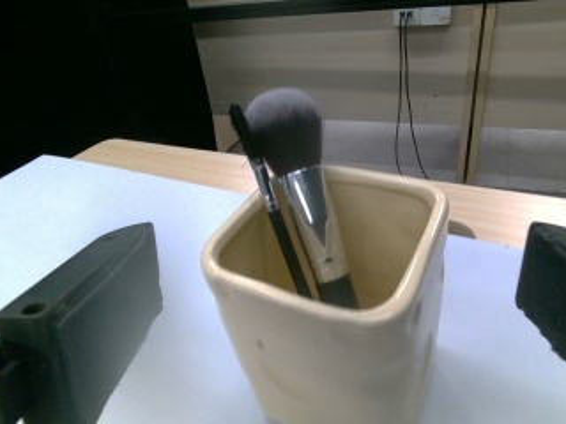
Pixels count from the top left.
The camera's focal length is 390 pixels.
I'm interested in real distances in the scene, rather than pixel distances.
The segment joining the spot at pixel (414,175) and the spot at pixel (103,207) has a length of 135cm.
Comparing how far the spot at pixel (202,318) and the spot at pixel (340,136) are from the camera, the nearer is the spot at pixel (202,318).
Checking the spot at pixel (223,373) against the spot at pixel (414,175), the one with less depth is the spot at pixel (223,373).
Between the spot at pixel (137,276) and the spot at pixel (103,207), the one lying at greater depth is the spot at pixel (103,207).
